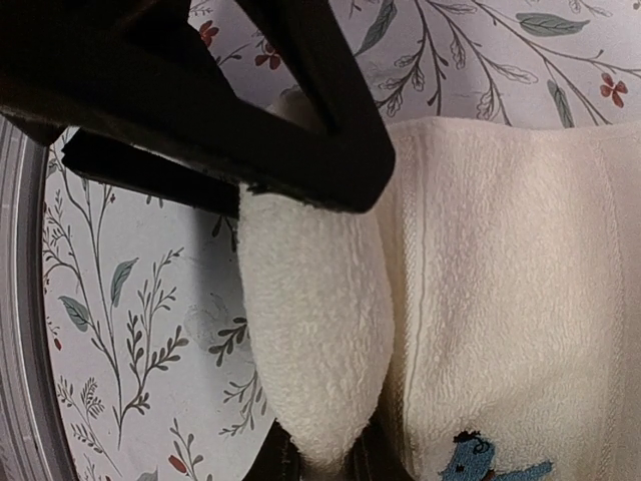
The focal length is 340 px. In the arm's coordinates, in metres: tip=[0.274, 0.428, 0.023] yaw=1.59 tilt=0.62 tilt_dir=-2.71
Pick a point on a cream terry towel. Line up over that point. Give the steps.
Cream terry towel: at (506, 227)
Spot straight below the gripper: (338, 396)
Offset right in the image ≈ 0.054 m
Offset up in the image ≈ 0.053 m
Image right, in the arm's axes = (cos(yaw), sin(yaw)) = (cos(1.59), sin(1.59)) = (-0.019, 1.000)
Image up, in the arm's axes = (-sin(yaw), cos(yaw)) = (-1.000, -0.019)
Move = offset right × image right + offset up × image up = 0.054 × (-0.019, 1.000) + 0.053 × (-1.000, -0.019) = (-0.054, 0.053) m
Target = tip + move = (0.274, 0.428) + (-0.054, 0.053) = (0.220, 0.481) m
Length of the move = √((-0.054)² + 0.053²) = 0.076 m
Already lined up (within 0.02 m)? 0.076 ≥ 0.02, so no
